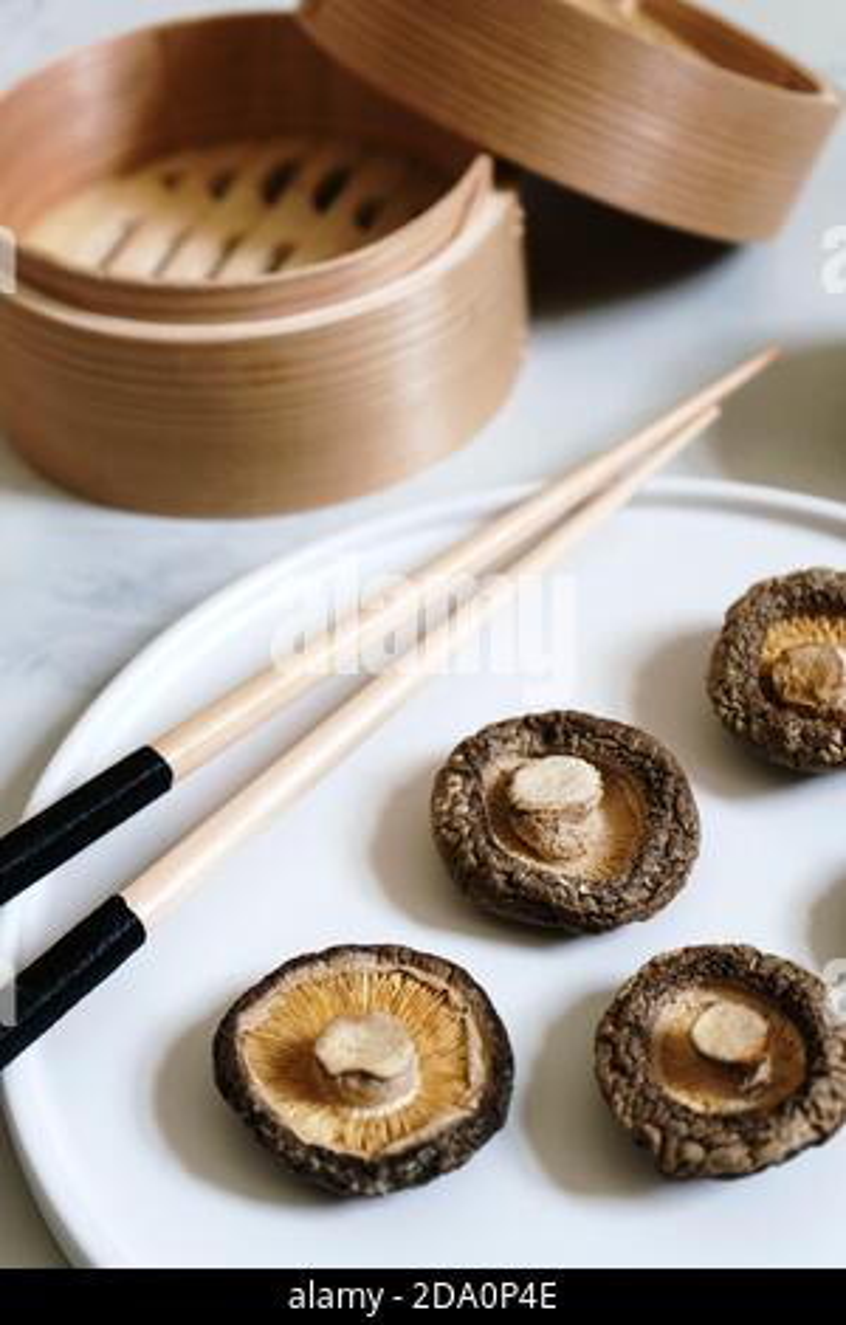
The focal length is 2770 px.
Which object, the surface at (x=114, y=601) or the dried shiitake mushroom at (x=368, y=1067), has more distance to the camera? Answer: Probably the surface at (x=114, y=601).
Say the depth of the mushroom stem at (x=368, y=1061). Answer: It's 405 mm away.
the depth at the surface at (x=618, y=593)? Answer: The camera is 514 mm from the surface at (x=618, y=593).
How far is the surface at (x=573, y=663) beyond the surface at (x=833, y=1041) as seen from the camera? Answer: 89 mm behind.
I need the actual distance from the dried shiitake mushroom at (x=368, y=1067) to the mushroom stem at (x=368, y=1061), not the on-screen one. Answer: About 1 mm, straight-line.
